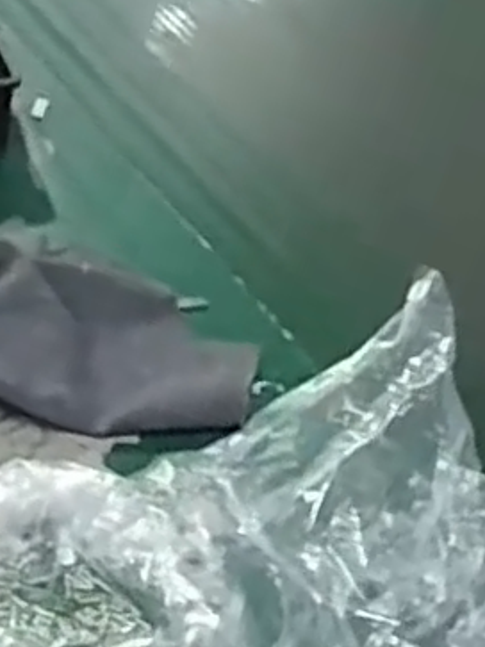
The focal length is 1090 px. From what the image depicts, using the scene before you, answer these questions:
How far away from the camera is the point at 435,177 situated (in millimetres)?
2240

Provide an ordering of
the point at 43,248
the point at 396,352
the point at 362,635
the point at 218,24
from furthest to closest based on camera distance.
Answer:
the point at 218,24 > the point at 43,248 > the point at 396,352 > the point at 362,635

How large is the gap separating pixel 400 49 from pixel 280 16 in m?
0.24

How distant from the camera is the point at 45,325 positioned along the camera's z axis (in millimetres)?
698

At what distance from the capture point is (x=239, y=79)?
2.20m

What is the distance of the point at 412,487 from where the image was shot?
0.65 m

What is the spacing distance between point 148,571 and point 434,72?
178.3 cm

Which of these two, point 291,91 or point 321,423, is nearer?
point 321,423

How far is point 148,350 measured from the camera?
2.368 feet

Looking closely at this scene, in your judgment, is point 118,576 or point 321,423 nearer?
point 118,576

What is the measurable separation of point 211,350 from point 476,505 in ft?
0.68

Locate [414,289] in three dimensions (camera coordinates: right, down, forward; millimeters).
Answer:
(100, -19, 647)

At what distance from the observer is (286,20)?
214.8cm

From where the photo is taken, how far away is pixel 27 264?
2.339 ft

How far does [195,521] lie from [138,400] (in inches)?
4.53

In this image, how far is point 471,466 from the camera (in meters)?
0.64

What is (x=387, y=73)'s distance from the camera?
7.260 feet

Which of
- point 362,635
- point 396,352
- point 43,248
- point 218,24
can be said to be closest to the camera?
point 362,635

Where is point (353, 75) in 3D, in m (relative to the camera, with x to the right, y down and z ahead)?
(0.214, -0.473, 2.205)

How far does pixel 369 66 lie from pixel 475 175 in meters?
0.29

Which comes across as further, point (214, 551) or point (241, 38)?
point (241, 38)

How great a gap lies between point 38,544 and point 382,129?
1.75 metres

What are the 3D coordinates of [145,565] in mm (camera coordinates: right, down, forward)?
(-53, 132, 578)
